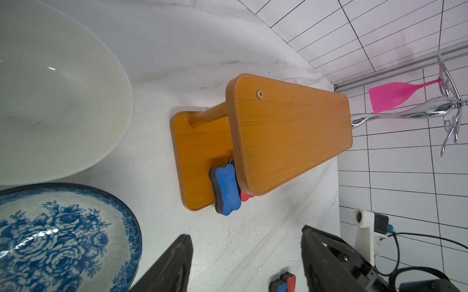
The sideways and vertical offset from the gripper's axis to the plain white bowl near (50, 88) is 19.0 cm left and 6.3 cm up.
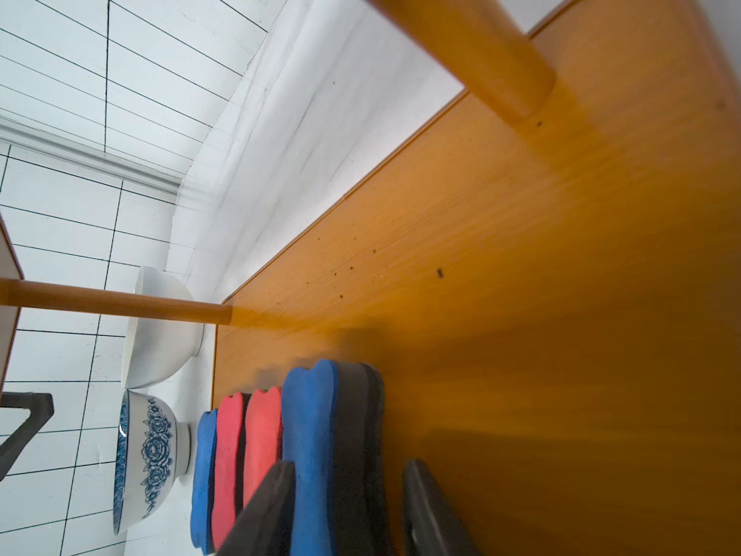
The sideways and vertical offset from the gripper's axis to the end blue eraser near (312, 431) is 1.2 cm left and 0.3 cm up.
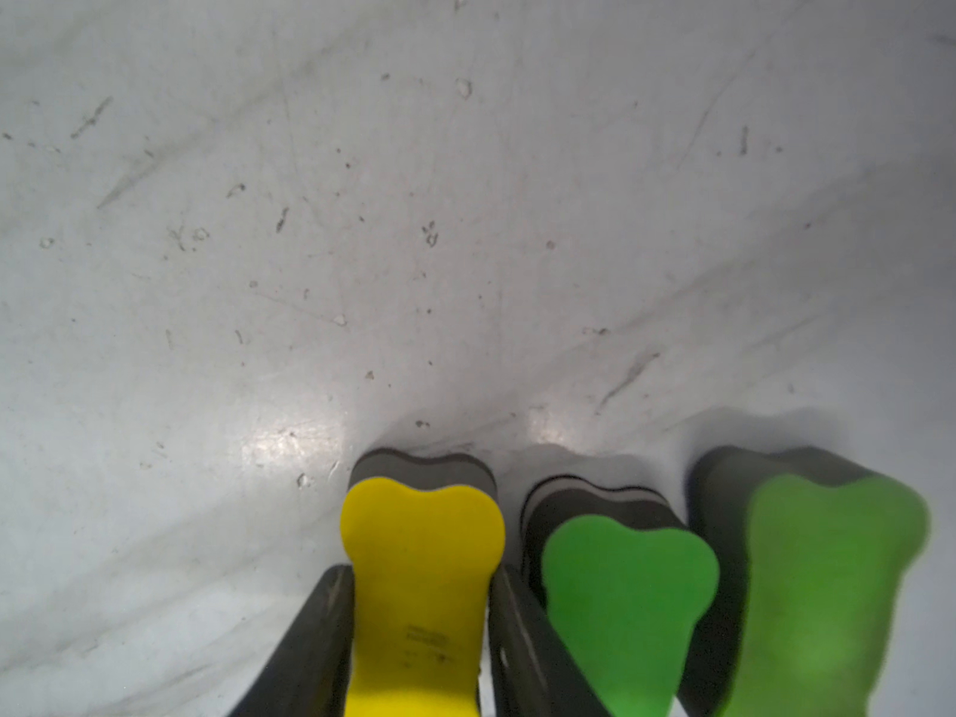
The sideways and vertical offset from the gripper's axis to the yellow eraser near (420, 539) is 0.1 cm left and 1.7 cm up.
